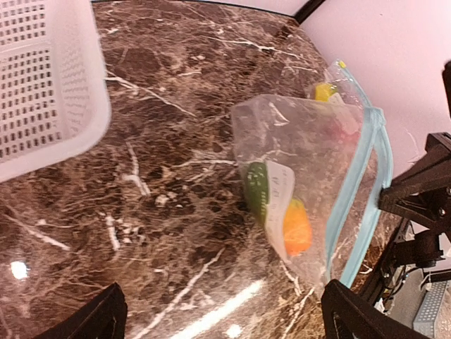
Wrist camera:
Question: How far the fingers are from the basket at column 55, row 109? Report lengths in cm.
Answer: approx 28.1 centimetres

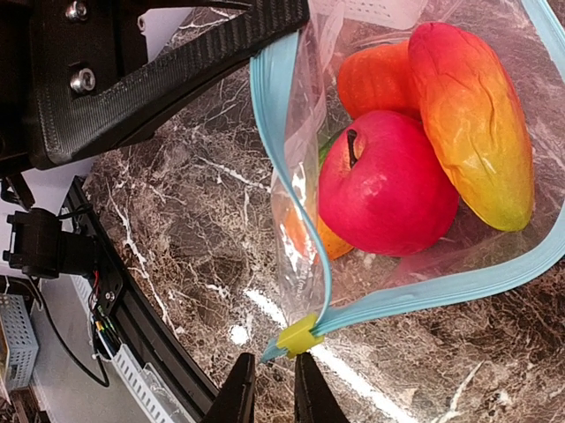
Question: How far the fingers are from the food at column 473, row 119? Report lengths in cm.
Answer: approx 11.6 centimetres

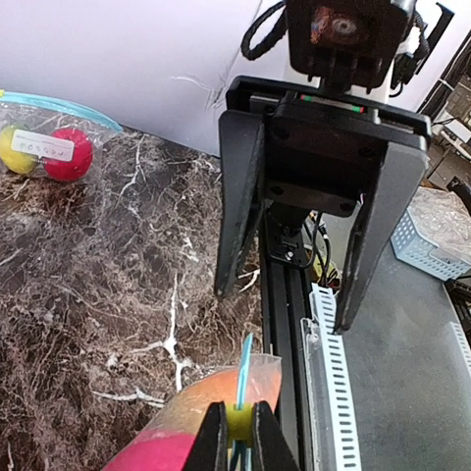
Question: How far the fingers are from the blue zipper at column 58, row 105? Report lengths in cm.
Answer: approx 41.8 centimetres

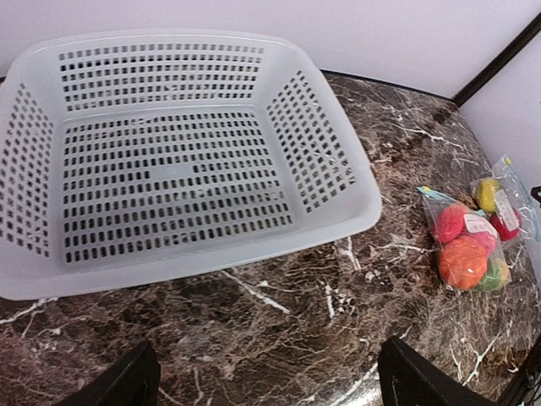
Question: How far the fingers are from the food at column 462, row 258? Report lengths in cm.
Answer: approx 38.7 centimetres

